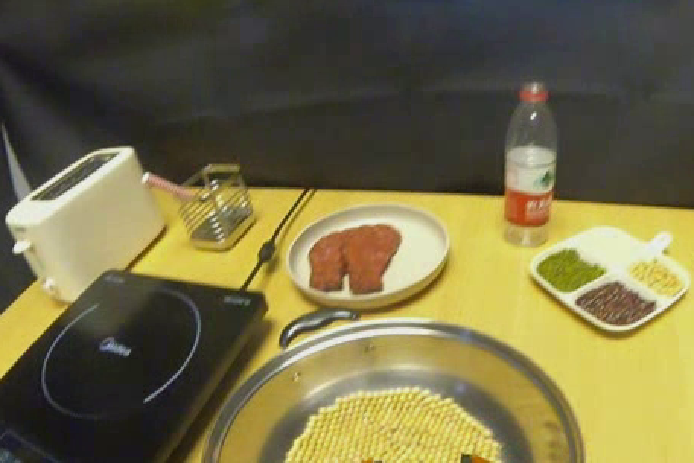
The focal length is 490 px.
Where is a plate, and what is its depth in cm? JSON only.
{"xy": [414, 267], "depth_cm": 60.4}
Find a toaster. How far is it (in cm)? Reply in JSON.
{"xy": [82, 224], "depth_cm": 55.1}
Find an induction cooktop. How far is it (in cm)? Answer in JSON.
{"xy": [82, 419], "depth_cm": 34.6}
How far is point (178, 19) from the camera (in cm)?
61.3
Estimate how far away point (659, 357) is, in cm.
43.4
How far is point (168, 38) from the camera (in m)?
0.635
